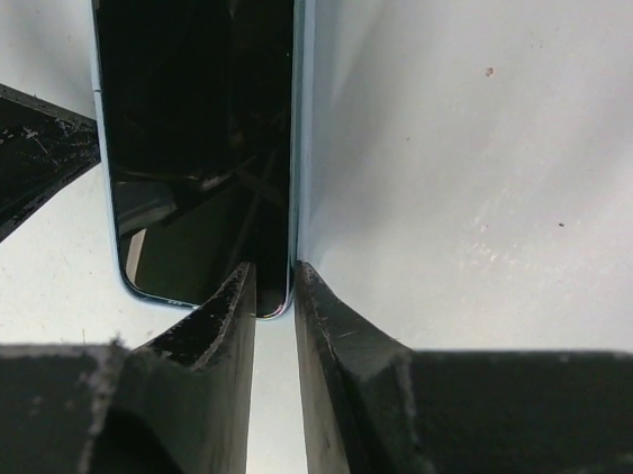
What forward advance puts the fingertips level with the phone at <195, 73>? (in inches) roughly 1.8 inches
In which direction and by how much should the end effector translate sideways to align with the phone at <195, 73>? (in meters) left: 0.025 meters
